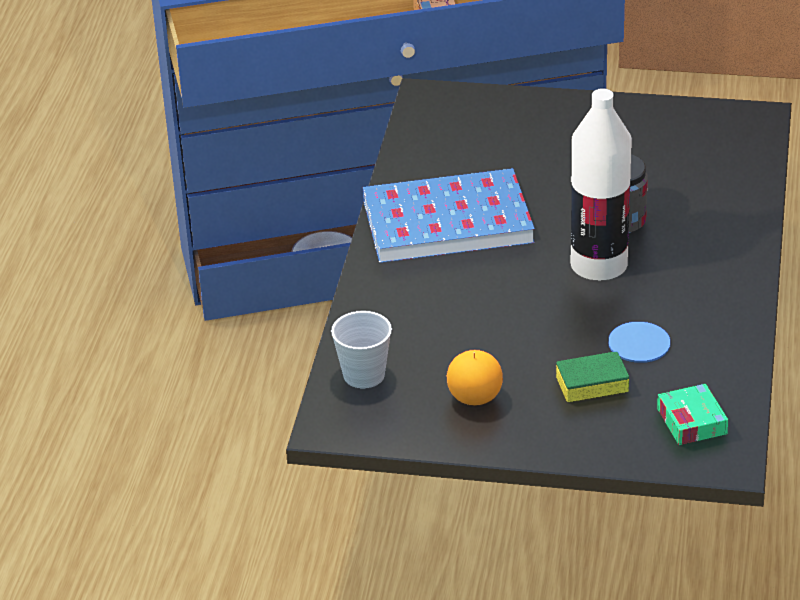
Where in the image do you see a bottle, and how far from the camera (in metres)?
(600, 192), 3.422 metres

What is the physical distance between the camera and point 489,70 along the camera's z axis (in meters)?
4.70

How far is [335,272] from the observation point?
485.5 cm

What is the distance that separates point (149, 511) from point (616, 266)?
1297mm

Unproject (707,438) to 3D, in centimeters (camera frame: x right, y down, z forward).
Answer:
(43.3, 19.5, 323.1)

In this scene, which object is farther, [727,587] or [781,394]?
[781,394]

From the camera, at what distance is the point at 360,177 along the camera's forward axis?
15.714ft

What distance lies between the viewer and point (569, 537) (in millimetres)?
4320

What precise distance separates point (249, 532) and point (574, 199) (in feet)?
3.97

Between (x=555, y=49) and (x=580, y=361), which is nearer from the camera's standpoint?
(x=580, y=361)

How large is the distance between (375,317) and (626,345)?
376 millimetres

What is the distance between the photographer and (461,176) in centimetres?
370.7

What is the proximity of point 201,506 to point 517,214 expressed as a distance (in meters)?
1.12

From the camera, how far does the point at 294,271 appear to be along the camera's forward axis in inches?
190.15

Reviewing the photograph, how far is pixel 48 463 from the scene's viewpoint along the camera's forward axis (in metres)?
4.54

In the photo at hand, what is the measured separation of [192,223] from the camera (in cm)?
476.7

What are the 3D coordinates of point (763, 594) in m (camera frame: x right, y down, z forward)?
(0.663, 0.537, 4.186)

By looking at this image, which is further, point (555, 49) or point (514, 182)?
point (555, 49)

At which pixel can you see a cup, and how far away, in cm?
(362,347), 328.3 cm
